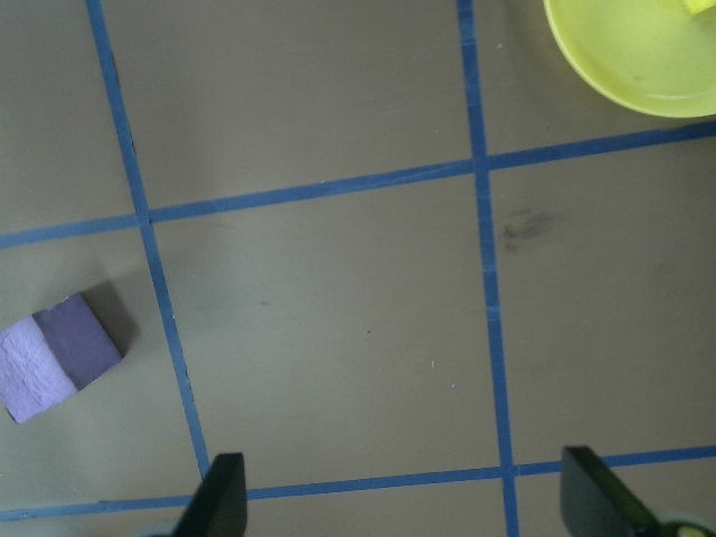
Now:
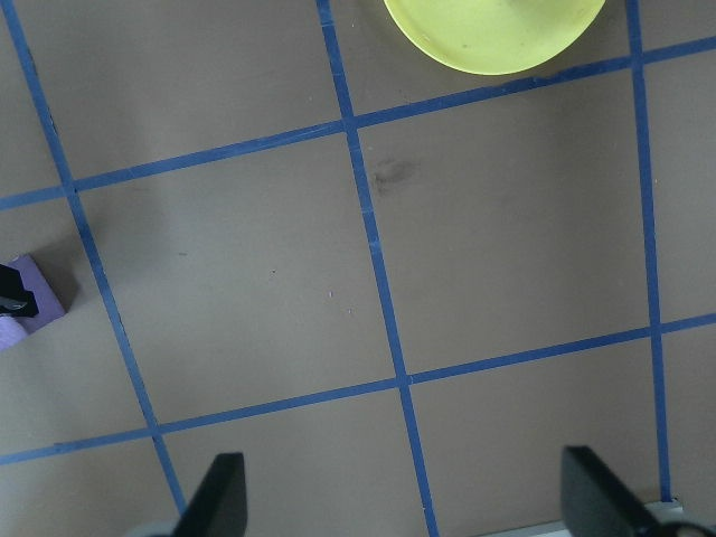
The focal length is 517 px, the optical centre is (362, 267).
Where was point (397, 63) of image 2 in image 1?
[548, 95]
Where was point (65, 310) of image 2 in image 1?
[121, 357]
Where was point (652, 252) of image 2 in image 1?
out of view
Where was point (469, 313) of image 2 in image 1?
[600, 400]
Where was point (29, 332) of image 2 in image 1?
[85, 385]
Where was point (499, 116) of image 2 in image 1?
[669, 167]
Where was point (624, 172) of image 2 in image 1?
out of view
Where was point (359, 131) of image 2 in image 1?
[491, 174]
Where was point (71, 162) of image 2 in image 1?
[147, 189]
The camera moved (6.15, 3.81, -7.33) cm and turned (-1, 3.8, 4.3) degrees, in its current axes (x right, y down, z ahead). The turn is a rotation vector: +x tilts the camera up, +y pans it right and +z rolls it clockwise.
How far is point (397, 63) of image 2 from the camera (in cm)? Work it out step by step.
Same point in image 1: (548, 95)
Lens distortion: small
Corrected for the turn = (548, 95) rotated by (1, -3.8, -4.3) degrees = (498, 77)
Parallax in x = 498 - 397 = 101 px
Pixels from centre = 498 - 362 = 136 px
Depth = (focal length * move right - pixels from centre * move ahead) / parallax = (517 * 6.15 - 136 * (-7.33)) / 101 = (3179.55 - (-996.88)) / 101 = 4176.43 / 101 = 41.4 cm
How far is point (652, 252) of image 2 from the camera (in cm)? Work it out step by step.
Same point in image 1: out of view, so can't triangulate
Depth by eye: about 46.0 cm
